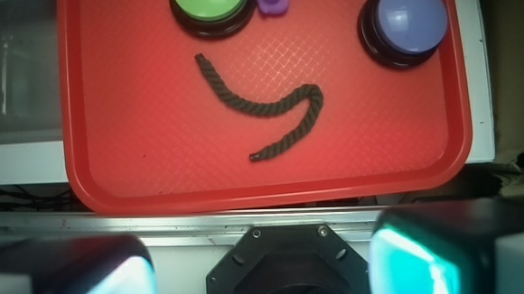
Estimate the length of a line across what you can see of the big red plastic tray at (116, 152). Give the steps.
Real size ≈ 40.9 cm
Edge pixels: (59, 74), (462, 56)
Apparent size = √((462 − 59)² + (74 − 56)²) = 403 px
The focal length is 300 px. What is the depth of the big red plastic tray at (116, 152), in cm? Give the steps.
Distance = focal length × real size / apparent size = 300 × 40.9 / 403 = 30.4 cm
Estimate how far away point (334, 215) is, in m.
0.287
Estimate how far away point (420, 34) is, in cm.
27.3
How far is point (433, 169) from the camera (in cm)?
29.9
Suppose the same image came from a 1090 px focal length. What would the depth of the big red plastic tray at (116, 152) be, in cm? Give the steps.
Distance = focal length × real size / apparent size = 1090 × 40.9 / 403 = 110.6 cm
